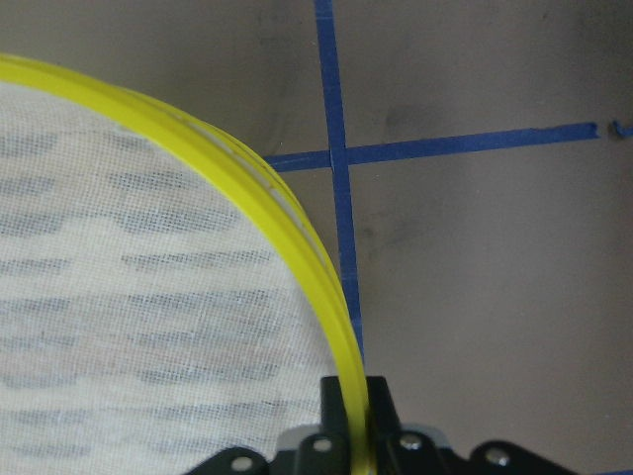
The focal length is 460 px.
Input: Based on this photo, what's the distance between point (391, 294) and point (393, 121) in millimetres?
Output: About 106 mm, straight-line.
Input: Using depth, how far is point (86, 227) from point (91, 157) in millimetres?
Output: ~24 mm
Input: At what distance from the camera does point (91, 157) appear in millimetres?
Output: Somewhere near 146 mm.
Input: From where this photo was taken, how far away is point (59, 118) in millimetres?
Output: The depth is 141 mm.
